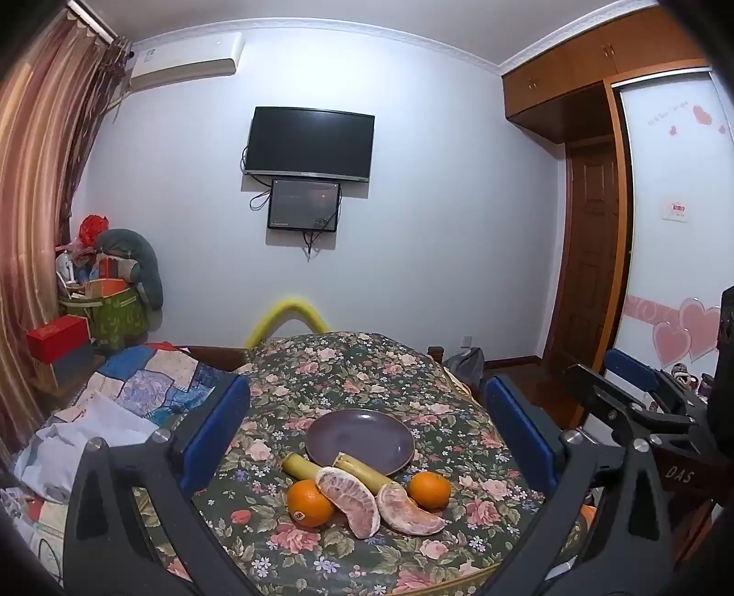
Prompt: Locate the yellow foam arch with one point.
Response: (294, 311)

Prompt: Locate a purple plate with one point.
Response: (360, 433)

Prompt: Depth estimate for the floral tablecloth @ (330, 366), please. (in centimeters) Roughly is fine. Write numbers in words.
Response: seventy-seven centimetres

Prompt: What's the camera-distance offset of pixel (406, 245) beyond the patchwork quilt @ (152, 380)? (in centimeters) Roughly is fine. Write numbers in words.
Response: ninety-nine centimetres

